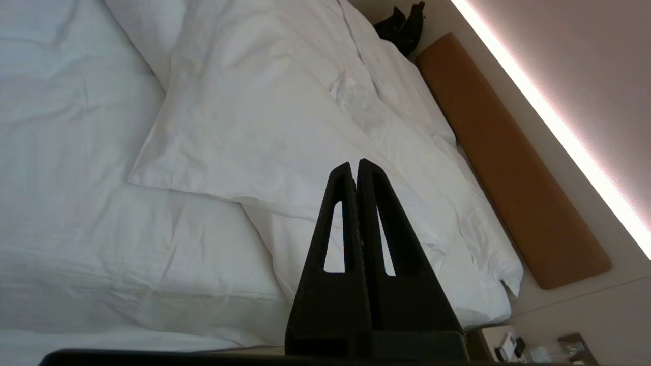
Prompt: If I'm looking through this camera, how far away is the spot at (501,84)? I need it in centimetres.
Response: 187.3cm.

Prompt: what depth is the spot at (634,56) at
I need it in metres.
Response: 1.432m.

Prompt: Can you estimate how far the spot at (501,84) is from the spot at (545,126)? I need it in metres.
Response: 0.385m.

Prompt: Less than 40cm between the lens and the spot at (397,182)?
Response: No.

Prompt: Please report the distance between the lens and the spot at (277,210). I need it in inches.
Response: 18.9in.

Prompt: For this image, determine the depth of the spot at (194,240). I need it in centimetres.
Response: 43.7cm.

